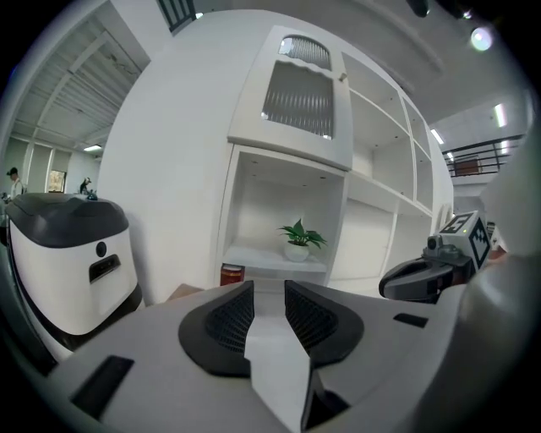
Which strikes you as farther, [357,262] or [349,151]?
[357,262]

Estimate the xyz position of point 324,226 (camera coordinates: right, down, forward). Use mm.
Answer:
(155, 25, 348)

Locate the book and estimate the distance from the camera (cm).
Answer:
(232, 275), 25.3 cm

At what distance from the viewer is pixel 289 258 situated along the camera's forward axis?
0.981 ft

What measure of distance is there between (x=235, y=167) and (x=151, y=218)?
23.76 inches

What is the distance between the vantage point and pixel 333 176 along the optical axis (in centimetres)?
29.8

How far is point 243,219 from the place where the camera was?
0.561 metres

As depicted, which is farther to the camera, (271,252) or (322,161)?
(271,252)

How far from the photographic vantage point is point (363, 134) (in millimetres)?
479

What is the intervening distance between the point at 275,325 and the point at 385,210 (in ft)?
2.748

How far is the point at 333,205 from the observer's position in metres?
0.319

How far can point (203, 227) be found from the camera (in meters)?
0.547

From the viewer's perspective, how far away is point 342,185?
0.289 m

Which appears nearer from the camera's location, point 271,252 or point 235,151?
point 235,151

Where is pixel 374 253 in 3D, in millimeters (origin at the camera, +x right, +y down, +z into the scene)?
(659, 225, 653)

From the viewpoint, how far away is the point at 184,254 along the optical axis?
1.789 feet

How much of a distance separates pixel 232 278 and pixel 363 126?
2.497 feet

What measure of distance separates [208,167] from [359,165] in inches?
29.88
